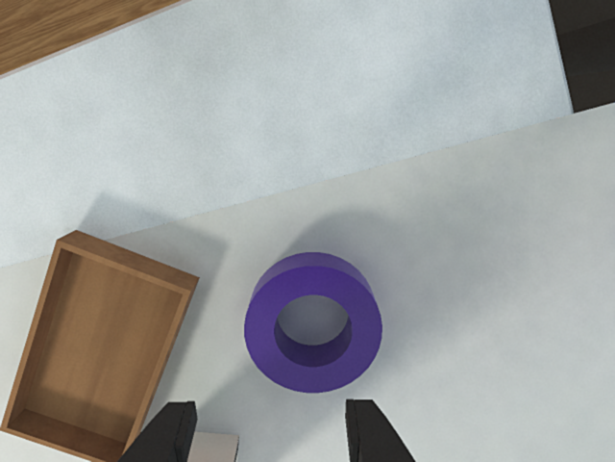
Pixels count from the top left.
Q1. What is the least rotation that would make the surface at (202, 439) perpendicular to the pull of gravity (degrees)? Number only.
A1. 90

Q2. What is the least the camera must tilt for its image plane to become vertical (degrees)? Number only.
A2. 76

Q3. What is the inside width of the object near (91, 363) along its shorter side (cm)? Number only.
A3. 5

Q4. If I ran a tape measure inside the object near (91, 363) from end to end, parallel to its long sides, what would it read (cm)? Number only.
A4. 9

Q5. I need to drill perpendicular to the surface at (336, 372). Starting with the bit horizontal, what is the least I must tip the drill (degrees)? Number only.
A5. 90

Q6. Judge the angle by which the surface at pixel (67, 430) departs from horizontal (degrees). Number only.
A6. 90

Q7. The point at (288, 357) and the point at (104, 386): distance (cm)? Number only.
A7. 9

